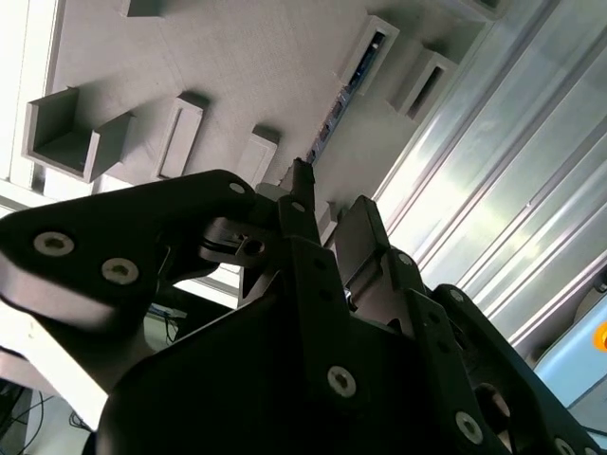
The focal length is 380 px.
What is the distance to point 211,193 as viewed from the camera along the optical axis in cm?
10.1

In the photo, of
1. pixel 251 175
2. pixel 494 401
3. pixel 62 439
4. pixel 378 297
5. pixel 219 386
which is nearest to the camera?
pixel 219 386

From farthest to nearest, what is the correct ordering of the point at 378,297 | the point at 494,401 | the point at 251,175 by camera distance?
1. the point at 251,175
2. the point at 378,297
3. the point at 494,401

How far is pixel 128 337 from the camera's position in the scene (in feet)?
0.22

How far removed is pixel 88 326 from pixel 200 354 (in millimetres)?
20

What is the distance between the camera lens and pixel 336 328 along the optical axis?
0.07m

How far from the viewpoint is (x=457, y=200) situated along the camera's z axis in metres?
0.26

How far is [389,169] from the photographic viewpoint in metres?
0.24

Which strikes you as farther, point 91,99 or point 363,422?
point 91,99

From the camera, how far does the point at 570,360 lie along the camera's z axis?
0.29m

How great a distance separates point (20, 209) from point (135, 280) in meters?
0.27

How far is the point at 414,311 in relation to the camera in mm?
93

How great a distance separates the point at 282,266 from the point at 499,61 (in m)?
0.20

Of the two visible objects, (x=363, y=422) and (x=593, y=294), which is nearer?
(x=363, y=422)

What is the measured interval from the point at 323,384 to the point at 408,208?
8.57 inches

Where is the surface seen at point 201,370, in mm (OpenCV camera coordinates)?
(-17, 24, 62)

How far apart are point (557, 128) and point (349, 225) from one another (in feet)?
0.57

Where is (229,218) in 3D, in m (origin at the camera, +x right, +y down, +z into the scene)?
(-0.019, -0.002, 0.101)

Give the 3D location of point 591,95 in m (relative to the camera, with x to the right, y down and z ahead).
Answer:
(0.174, -0.078, 0.224)

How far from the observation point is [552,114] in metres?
0.23

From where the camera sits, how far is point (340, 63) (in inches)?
8.34

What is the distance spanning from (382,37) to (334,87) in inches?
1.64

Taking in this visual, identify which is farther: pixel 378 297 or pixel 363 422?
pixel 378 297
